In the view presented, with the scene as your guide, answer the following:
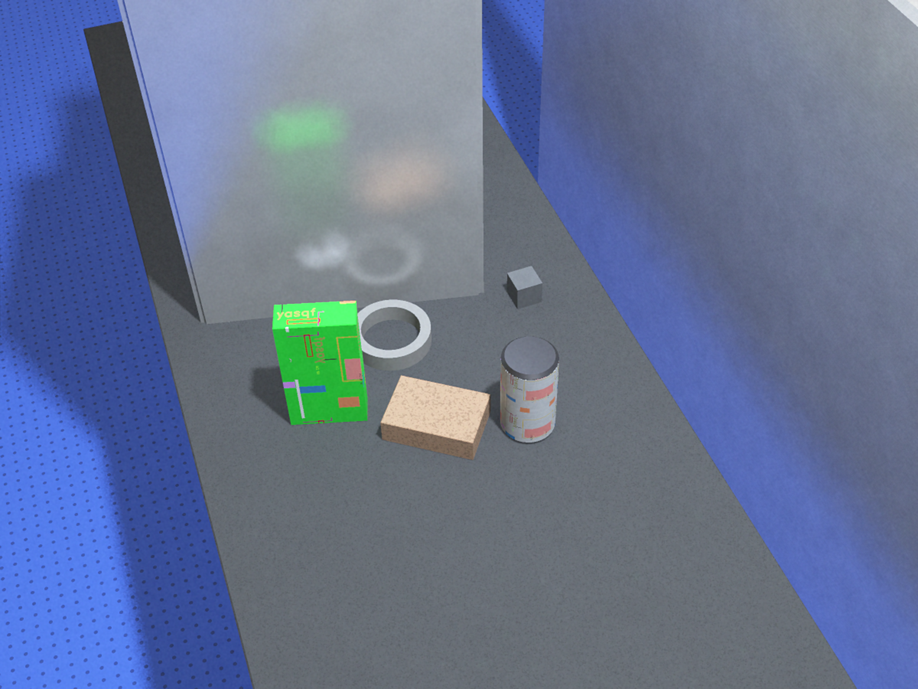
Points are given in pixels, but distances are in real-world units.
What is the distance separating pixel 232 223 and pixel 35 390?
4.167 feet

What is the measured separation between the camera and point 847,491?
170.5cm

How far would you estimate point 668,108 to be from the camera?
76.12 inches

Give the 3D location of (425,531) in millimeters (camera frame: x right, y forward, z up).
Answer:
(-37, 1326, -209)

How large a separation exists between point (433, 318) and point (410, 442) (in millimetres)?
213

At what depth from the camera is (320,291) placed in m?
1.536

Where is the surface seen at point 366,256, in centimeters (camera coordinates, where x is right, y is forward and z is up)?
(-11.8, 150.1, 11.2)

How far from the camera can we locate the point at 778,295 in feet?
5.728

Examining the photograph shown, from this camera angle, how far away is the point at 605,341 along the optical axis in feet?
4.978

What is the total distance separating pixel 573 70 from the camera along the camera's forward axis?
228.7 centimetres

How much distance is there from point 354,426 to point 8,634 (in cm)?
105.7

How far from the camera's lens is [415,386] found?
1.427 meters

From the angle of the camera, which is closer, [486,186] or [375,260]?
[375,260]

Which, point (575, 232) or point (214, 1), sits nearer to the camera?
point (214, 1)

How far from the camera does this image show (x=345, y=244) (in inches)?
58.36

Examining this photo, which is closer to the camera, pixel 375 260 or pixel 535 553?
pixel 535 553

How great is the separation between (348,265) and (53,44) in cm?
228.5
